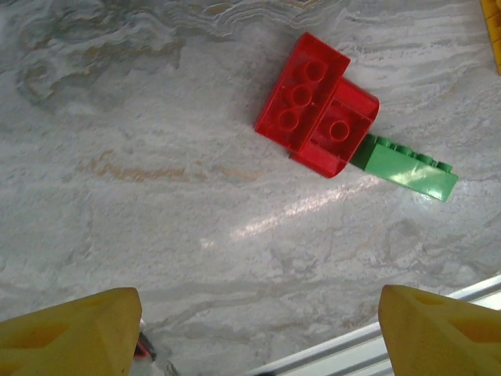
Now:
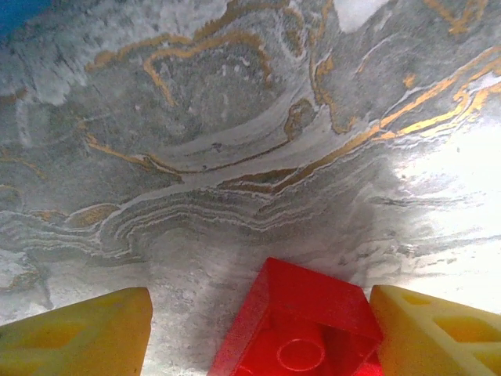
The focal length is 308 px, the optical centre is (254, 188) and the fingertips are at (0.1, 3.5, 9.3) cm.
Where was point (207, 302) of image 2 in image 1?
[262, 72]
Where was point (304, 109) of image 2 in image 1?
out of view
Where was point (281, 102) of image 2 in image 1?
out of view
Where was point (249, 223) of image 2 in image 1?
[290, 23]
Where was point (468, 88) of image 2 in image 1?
out of view
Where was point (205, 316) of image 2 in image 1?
[259, 82]
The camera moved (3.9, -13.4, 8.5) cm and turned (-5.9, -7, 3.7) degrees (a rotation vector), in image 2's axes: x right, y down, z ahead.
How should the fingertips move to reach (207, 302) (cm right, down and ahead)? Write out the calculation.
Match in image 1: (262, 72)
Lens distortion: small
Corrected for the turn = (262, 72) rotated by (5.9, 7, -3.7) degrees = (292, 31)
Shift in y = 31 - 302 = -271 px
Pixels from centre = 31 - 188 = -157 px
Depth = (focal length × move down - pixels from centre × move ahead) / shift = (308 × (-13.4) - (-157) × 8.5) / (-271) = (-4127.2 - (-1334.5)) / (-271) = -2792.7 / (-271) = 10.3 cm
Right of the camera = (x - centre x) × depth / focal length = (207 - 254) × 10.3 / 308 = -1.6 cm
Down from the camera = (y - centre y) × depth / focal length = (302 - 188) × 10.3 / 308 = 3.8 cm
Offset = (right, down, depth) - fingertips = (-1.6, 3.8, 10.3) - (0.1, 3.5, 9.3) = (-1.7, 0.3, 1.0) cm
Between the fingers? maybe
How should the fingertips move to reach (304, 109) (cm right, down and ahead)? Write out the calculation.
Match in image 1: out of view, so can't triangulate
Depth by eye ≈ 7.7 cm
Right of the camera = (x - centre x) × depth / focal length = (304 - 254) × 7.7 / 308 = 1.2 cm
Down from the camera = (y - centre y) × depth / focal length = (109 - 188) × 7.7 / 308 = -2.0 cm
Offset = (right, down, depth) - fingertips = (1.2, -2.0, 7.7) - (0.1, 3.5, 9.3) = (1.1, -5.5, -1.6) cm
Between the fingers? no
